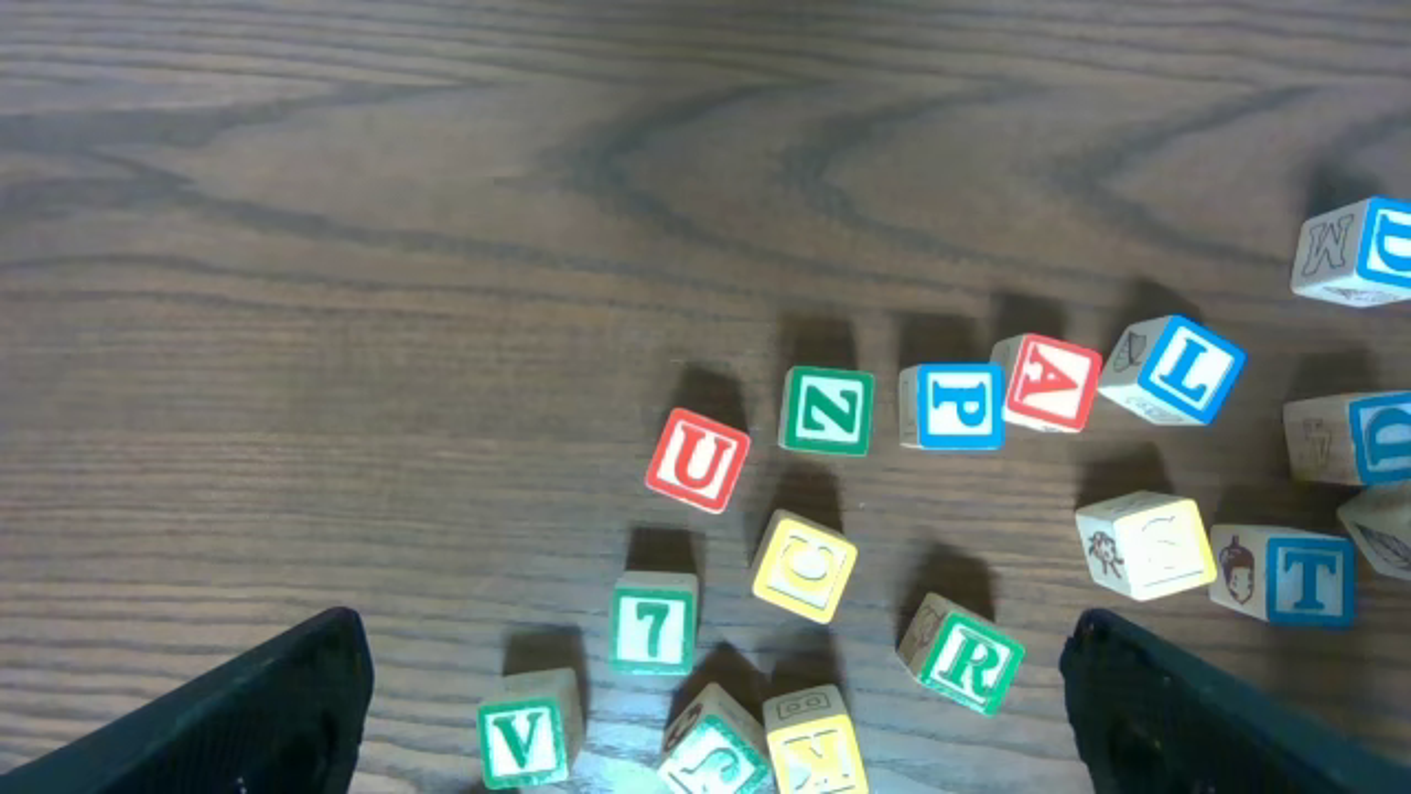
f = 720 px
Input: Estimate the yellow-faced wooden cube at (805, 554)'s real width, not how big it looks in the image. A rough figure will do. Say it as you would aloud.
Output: Three centimetres
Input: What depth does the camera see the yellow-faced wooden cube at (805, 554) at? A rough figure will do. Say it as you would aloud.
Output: Twenty-five centimetres
